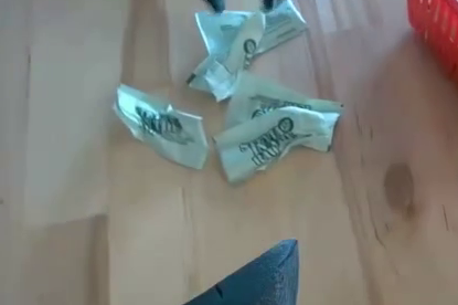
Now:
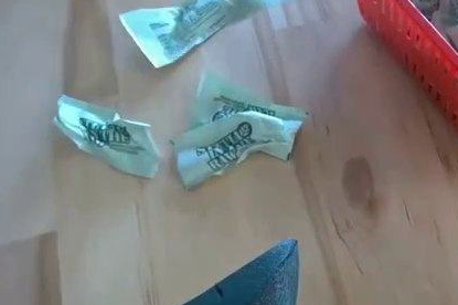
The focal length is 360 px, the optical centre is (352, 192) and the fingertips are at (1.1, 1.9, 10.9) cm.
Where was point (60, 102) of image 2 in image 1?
[119, 90]
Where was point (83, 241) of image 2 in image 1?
[132, 226]
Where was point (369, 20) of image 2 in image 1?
[417, 28]
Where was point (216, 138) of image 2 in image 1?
[258, 134]
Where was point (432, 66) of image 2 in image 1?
out of view
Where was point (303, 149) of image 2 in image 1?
[344, 146]
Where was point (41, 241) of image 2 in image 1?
[93, 224]
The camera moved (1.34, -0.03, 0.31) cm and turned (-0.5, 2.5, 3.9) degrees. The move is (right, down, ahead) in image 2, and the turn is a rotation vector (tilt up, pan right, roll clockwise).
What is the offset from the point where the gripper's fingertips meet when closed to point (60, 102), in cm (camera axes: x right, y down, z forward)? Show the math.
In image 1: (119, 90)
Lens distortion: small
Without the rotation = (119, 90) rotated by (0.5, -2.5, -3.9) degrees = (89, 101)
Disparity in x = 89 - 60 = 29 px
Pixels from centre = 89 - 352 = -263 px
Depth = (focal length * move right - pixels from centre * move ahead) / disparity = (360 * 1.34 - (-263) * 0.31) / 29 = (482.4 - (-81.53)) / 29 = 563.93 / 29 = 19.4 cm
Right of the camera ≈ -16.0 cm
Down from the camera ≈ -4.9 cm
Offset = (right, down, depth) - fingertips = (-16.0, -4.9, 19.4) - (1.1, 1.9, 10.9) = (-17.1, -6.8, 8.5) cm
Would the fingertips close on that exact spot? no
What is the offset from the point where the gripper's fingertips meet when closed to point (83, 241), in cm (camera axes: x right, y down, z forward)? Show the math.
In image 1: (132, 226)
Lens distortion: small
Without the rotation = (132, 226) rotated by (0.5, -2.5, -3.9) degrees = (113, 240)
Disparity in x = 113 - 83 = 30 px
Pixels from centre = 113 - 352 = -239 px
Depth = (focal length * move right - pixels from centre * move ahead) / disparity = (360 * 1.34 - (-239) * 0.31) / 30 = (482.4 - (-74.09)) / 30 = 556.49 / 30 = 18.5 cm
Right of the camera ≈ -14.0 cm
Down from the camera ≈ 2.5 cm
Offset = (right, down, depth) - fingertips = (-14.0, 2.5, 18.5) - (1.1, 1.9, 10.9) = (-15.1, 0.6, 7.6) cm
Would the fingertips close on that exact spot? no
